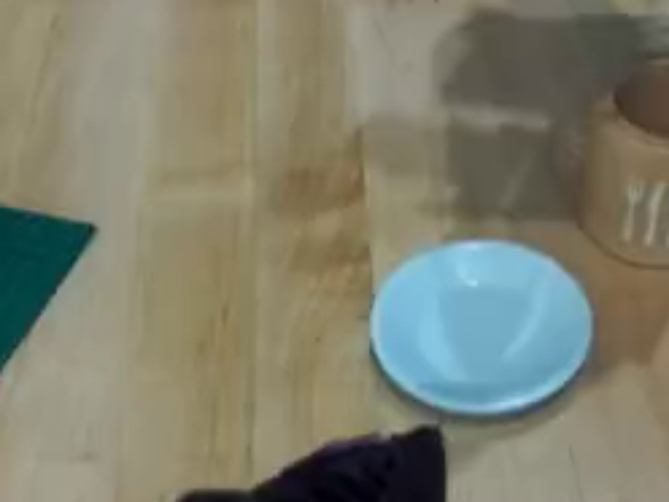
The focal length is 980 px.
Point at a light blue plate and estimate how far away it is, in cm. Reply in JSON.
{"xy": [484, 325], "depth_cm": 36.0}
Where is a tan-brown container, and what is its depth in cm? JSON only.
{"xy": [664, 160], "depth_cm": 33.9}
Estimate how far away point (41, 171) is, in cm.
42.2
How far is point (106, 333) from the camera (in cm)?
36.7
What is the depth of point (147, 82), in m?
0.456
